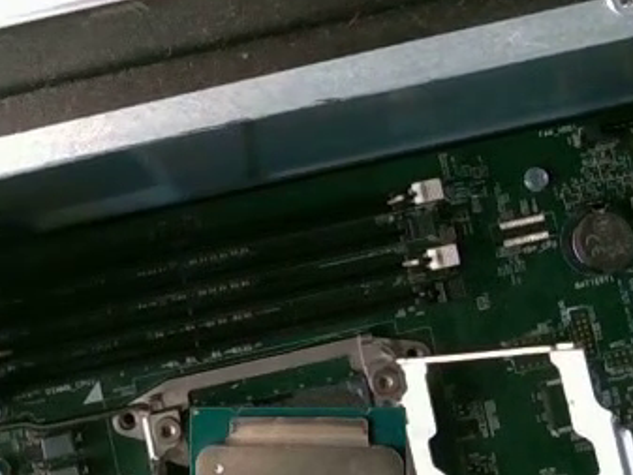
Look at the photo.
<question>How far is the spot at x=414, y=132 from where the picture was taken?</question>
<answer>around 8.7 in</answer>
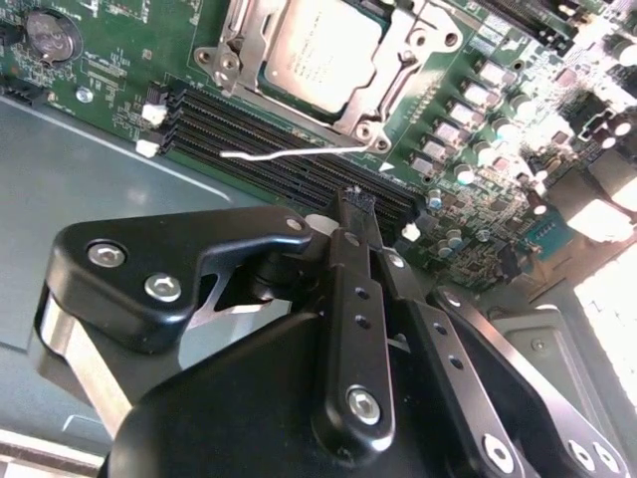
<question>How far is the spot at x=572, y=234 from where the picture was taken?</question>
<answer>around 8.3 in</answer>
